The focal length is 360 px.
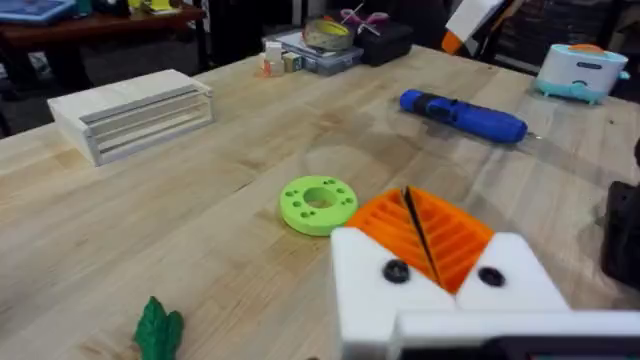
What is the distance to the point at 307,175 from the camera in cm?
47.6

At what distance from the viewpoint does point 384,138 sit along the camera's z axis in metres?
0.567

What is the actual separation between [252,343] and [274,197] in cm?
18.1

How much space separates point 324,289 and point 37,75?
113.67 inches

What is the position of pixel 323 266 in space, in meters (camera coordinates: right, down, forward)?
(0.006, 0.082, 0.358)

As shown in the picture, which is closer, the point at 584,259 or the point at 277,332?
the point at 277,332

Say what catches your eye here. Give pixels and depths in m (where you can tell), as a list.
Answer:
- white stacked block (131,113): 0.487 m
- blue screwdriver (465,113): 0.580 m
- dark green vegetable (158,328): 0.271 m
- bright green ring disc (317,204)

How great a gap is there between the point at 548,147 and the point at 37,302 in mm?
681

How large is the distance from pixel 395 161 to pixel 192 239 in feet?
0.961

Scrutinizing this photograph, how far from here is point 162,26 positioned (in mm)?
1365

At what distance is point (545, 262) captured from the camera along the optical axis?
1.261ft

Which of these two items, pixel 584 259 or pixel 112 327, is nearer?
pixel 112 327

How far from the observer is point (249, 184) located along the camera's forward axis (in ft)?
1.485

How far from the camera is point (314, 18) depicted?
812mm

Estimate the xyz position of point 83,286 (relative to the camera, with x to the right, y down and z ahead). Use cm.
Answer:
(-20.7, 9.1, 32.2)

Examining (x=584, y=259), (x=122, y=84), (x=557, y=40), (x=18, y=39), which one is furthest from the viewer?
(x=557, y=40)

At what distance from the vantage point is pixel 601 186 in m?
0.503

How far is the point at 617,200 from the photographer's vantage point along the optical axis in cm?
45.6
